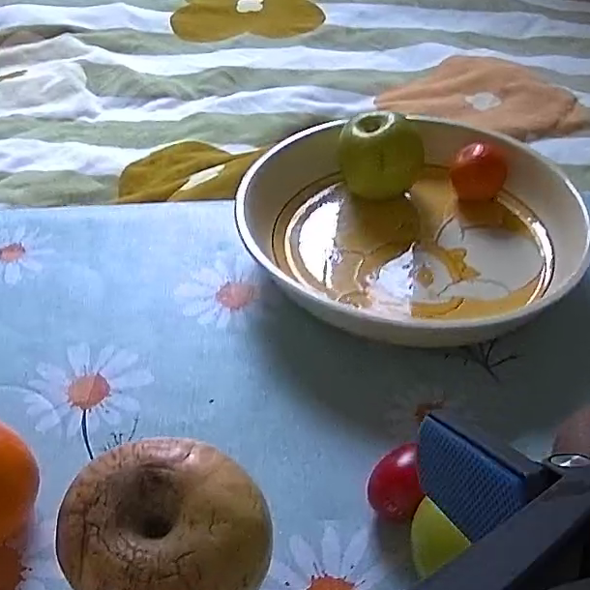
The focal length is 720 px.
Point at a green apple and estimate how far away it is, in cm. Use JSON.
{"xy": [382, 142], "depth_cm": 40.4}
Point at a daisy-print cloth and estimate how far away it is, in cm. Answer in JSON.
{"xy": [145, 326], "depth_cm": 37.7}
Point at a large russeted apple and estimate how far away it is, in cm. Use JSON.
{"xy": [162, 522], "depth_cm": 22.1}
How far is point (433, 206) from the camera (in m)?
0.423
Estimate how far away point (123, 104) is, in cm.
101.1
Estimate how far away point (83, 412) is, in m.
0.334
